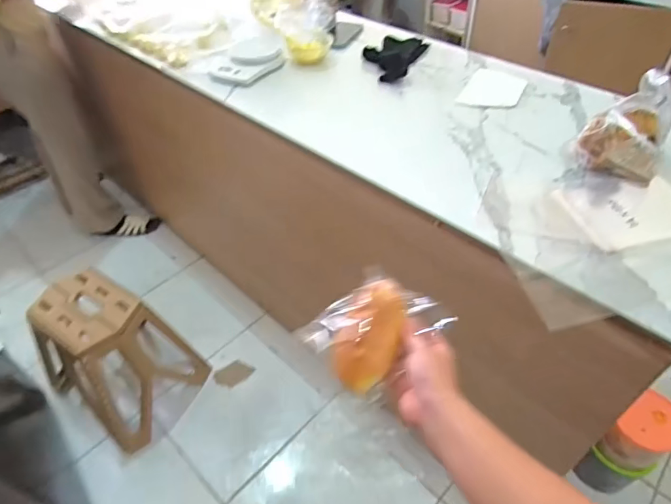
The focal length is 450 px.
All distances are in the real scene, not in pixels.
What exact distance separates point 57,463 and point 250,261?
75.5 cm

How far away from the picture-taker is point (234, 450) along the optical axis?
4.192 feet

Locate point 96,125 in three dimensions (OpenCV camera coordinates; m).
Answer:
(-0.958, -0.507, 1.816)

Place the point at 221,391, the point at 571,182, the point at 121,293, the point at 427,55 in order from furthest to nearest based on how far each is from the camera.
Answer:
the point at 221,391 → the point at 121,293 → the point at 427,55 → the point at 571,182

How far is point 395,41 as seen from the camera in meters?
1.17

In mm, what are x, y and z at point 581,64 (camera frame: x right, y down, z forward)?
(1025, -780, 1886)

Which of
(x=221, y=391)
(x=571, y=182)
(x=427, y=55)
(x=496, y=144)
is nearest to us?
(x=571, y=182)

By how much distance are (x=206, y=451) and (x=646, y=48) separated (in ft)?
6.92

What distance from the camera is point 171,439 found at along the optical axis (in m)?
1.29

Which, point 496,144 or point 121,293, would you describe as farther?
point 121,293

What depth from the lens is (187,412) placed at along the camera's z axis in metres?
1.35

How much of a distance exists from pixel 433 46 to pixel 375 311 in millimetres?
866

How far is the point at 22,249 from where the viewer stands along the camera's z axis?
70.47 inches

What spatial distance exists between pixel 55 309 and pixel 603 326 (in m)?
1.21

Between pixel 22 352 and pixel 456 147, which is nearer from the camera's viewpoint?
pixel 456 147

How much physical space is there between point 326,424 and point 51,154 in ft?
4.21

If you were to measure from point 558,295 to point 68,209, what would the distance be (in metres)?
1.71

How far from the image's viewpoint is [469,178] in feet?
2.60

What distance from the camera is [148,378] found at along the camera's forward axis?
1234mm

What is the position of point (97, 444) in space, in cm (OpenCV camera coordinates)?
(-66.7, 53.9, 126.8)

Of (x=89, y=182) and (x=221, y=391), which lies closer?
(x=221, y=391)

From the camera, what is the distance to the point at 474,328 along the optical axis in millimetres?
746

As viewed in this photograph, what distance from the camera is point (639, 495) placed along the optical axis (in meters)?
1.14
